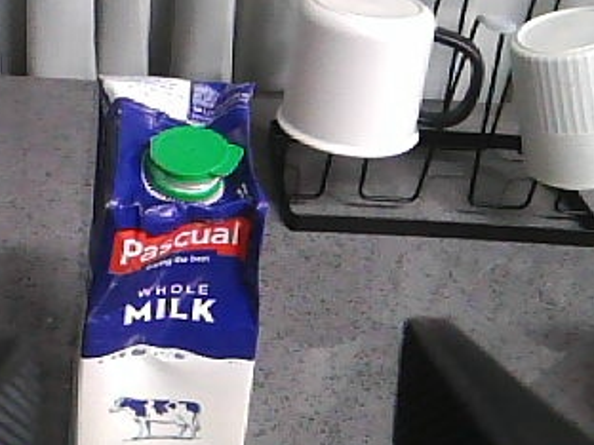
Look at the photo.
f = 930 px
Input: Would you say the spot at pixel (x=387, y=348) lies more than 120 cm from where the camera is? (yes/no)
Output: No
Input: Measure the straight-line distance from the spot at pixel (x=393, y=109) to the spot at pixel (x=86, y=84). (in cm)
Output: 30.5 cm
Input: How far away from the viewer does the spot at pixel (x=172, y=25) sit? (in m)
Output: 0.798 m
